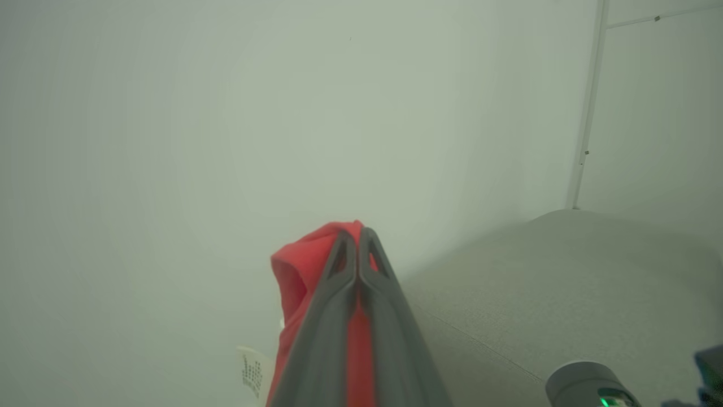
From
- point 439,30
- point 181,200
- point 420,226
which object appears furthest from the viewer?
point 420,226

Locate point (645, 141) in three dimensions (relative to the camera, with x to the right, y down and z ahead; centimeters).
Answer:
(114.6, -30.2, 106.0)

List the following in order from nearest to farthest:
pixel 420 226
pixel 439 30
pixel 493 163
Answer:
pixel 439 30 → pixel 420 226 → pixel 493 163

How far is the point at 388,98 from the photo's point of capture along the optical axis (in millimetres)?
687

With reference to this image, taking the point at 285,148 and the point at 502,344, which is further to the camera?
the point at 285,148

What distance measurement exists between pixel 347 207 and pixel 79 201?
49.2cm

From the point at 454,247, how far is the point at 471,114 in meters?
0.474

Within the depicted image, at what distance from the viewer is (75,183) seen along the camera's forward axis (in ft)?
1.252

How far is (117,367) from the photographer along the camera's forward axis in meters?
0.467

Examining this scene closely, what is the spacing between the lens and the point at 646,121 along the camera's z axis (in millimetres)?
1043

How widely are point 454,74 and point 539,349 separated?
2.377 ft

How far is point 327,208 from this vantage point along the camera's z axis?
2.176ft

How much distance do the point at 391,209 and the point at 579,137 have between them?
4.200ft

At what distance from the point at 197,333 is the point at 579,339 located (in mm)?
717

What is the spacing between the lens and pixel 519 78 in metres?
1.010

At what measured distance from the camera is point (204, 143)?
18.66 inches

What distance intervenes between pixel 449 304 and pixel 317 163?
0.427 metres

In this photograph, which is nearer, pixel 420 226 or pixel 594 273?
pixel 594 273

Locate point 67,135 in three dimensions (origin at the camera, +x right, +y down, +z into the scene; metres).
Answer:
(-0.417, -0.112, 0.364)

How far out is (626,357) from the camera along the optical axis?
422 mm

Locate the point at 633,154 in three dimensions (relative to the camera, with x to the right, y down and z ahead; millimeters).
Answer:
(1138, -256, 1106)

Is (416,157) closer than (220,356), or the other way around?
(220,356)

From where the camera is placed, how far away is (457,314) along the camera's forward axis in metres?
0.572
